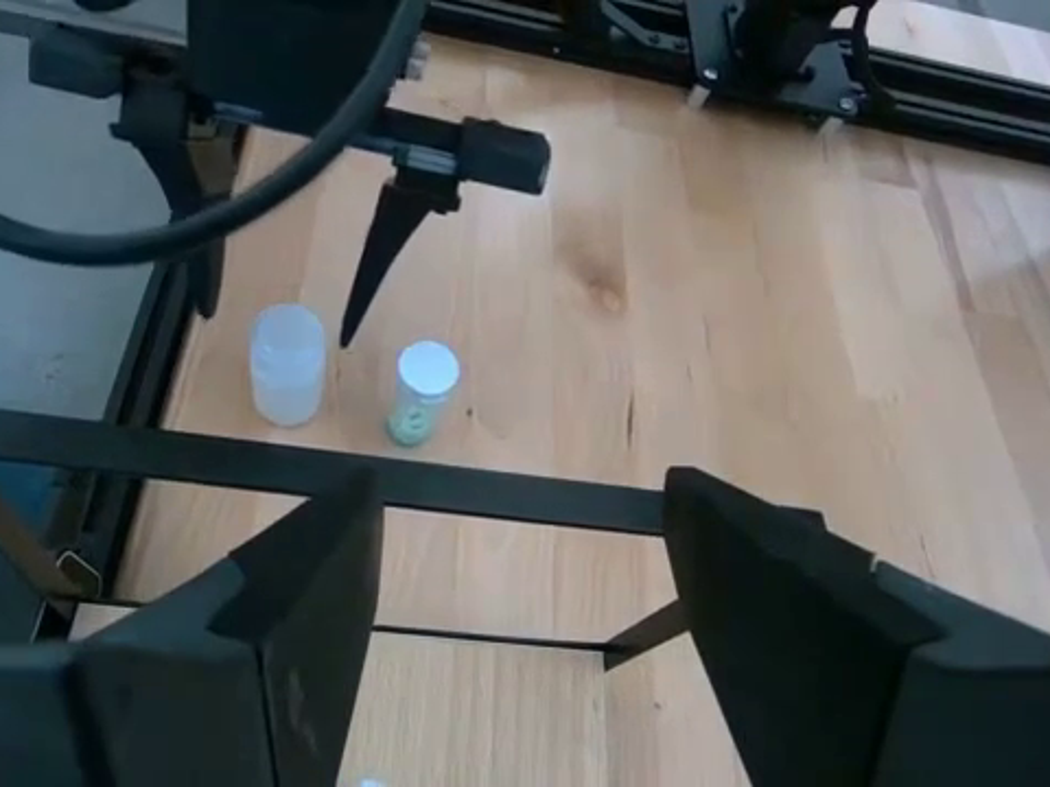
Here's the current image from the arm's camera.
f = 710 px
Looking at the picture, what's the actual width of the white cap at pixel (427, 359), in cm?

2.5 cm

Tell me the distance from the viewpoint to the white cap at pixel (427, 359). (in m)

0.307 m

